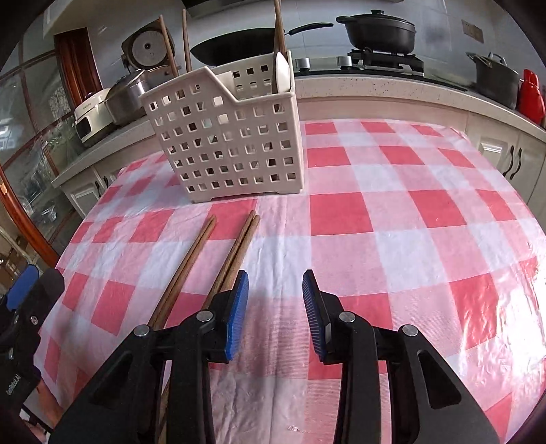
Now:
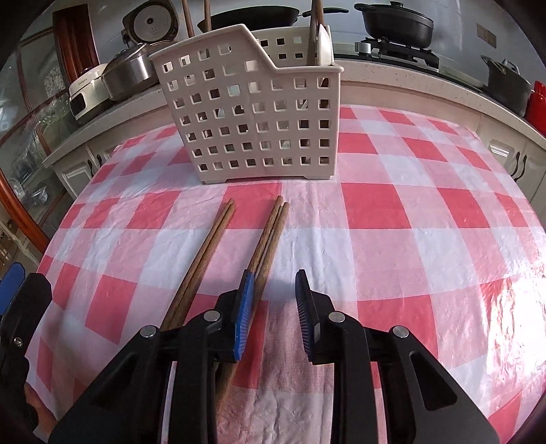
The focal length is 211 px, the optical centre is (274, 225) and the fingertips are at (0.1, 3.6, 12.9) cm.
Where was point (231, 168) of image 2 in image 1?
[214, 188]
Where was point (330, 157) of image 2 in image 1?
[296, 173]
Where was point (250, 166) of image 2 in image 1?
[229, 185]
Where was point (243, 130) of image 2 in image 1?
[218, 155]
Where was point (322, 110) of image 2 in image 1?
[281, 132]
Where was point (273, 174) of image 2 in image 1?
[249, 192]
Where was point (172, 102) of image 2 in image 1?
[160, 135]
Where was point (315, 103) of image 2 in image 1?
[274, 127]
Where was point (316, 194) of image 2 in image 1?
[285, 207]
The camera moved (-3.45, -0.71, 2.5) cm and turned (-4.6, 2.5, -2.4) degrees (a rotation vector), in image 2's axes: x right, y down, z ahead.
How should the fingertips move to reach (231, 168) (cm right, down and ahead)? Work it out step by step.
Match in image 1: (214, 188)
Lens distortion: too large to triangulate
Depth ≈ 19.7 cm
Right of the camera ≈ -4.1 cm
Down from the camera ≈ -5.6 cm
Offset = (right, down, depth) − fingertips = (-4.1, -5.6, 19.7) − (0.1, 3.6, 12.9) = (-4.2, -9.2, 6.8) cm
Between the fingers? no
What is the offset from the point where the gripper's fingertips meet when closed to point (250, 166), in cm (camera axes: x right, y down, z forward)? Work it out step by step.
Match in image 1: (229, 185)
Lens distortion: small
Without the rotation = (229, 185) rotated by (4.6, -2.5, 2.4) degrees = (220, 165)
Parallax in x = 220 − 250 = -30 px
Pixels from centre = 220 − 274 = -54 px
Depth = (focal length × move right − pixels from centre × move ahead) / parallax = (211 × (-3.45) − (-54) × 2.5) / (-30) = (-727.95 − (-135)) / (-30) = -592.95 / (-30) = 19.8 cm
Right of the camera ≈ -2.3 cm
Down from the camera ≈ -5.8 cm
Offset = (right, down, depth) − fingertips = (-2.3, -5.8, 19.8) − (0.1, 3.6, 12.9) = (-2.4, -9.4, 6.9) cm
Between the fingers? no
